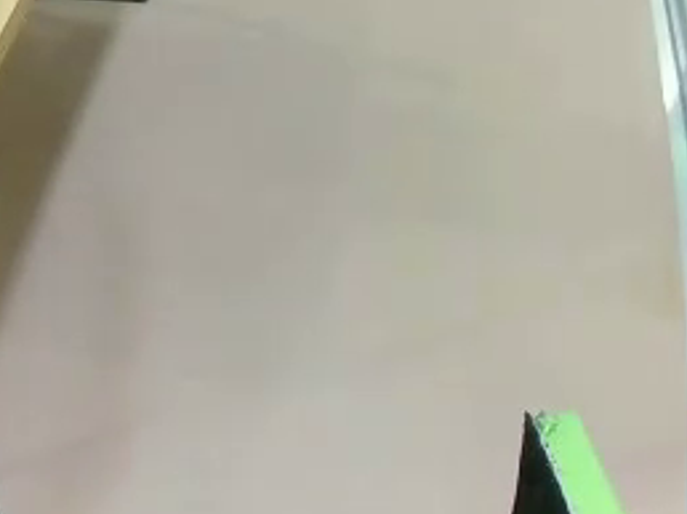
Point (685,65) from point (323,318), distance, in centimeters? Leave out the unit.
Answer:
54.1
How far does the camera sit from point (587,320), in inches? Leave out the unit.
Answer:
22.5
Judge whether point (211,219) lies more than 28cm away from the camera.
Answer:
Yes
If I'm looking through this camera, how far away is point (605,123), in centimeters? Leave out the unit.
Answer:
66.4
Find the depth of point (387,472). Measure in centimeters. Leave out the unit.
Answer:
50.9
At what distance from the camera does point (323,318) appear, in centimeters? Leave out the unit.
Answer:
56.1
